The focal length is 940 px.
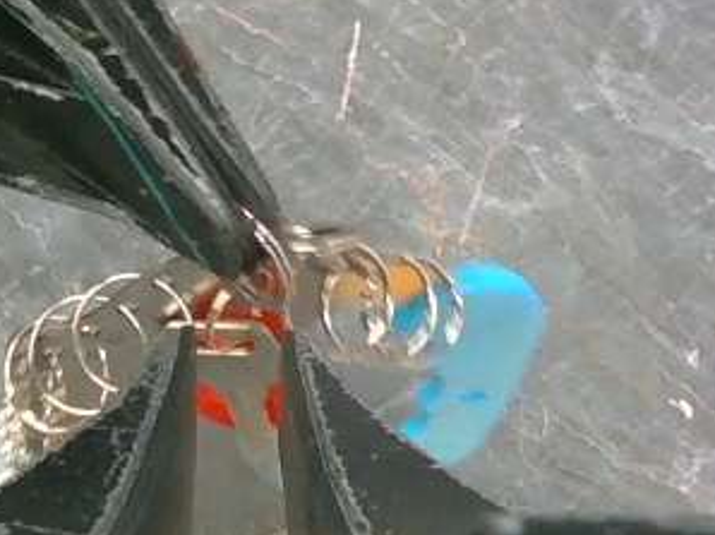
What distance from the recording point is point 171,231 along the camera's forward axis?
154 mm

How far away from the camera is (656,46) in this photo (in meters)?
0.532

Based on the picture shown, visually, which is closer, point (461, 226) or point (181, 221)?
point (181, 221)

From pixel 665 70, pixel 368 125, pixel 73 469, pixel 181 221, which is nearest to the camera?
pixel 73 469

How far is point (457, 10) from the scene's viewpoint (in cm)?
52.3

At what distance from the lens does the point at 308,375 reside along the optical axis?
122mm

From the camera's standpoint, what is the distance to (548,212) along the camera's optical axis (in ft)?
1.546

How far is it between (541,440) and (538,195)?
0.124 metres

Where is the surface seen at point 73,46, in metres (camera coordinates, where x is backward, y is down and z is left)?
(-0.137, -0.034, 0.043)

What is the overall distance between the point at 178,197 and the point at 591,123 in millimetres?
388

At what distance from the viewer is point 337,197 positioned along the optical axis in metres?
0.457

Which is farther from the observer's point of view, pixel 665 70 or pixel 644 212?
pixel 665 70

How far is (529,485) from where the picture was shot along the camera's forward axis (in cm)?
40.8

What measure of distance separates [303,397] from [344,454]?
0.79 inches

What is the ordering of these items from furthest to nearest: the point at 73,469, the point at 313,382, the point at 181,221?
the point at 181,221 > the point at 313,382 > the point at 73,469

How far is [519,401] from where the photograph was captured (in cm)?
42.3

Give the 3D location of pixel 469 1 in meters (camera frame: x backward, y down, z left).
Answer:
(-0.527, -0.149, -0.061)

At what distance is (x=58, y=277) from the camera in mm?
415

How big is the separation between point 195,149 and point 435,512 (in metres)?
0.083

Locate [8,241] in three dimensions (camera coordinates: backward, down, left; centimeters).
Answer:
(-41.9, -1.2, 16.1)

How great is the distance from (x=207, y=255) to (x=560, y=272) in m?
0.327

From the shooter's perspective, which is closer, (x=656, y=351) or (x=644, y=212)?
(x=656, y=351)

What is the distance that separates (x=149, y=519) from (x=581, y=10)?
1.666ft
